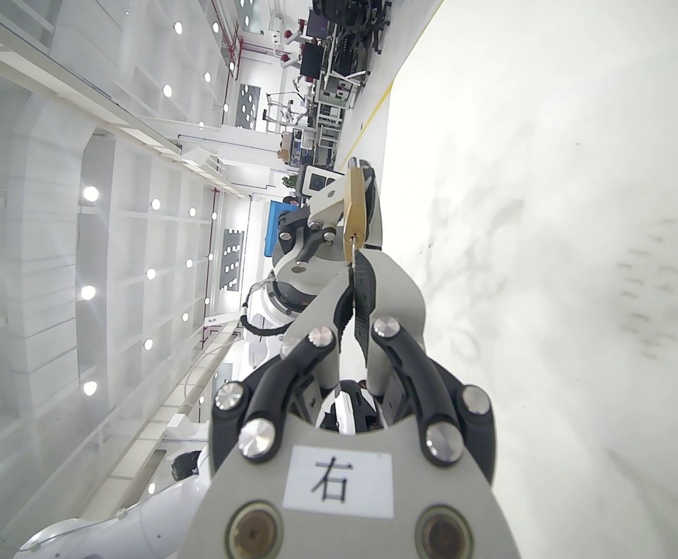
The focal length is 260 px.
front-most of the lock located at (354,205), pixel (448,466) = pixel (448,466)
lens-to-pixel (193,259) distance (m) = 5.47
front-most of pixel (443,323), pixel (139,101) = pixel (443,323)
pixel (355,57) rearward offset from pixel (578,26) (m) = 3.98
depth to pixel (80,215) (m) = 2.82
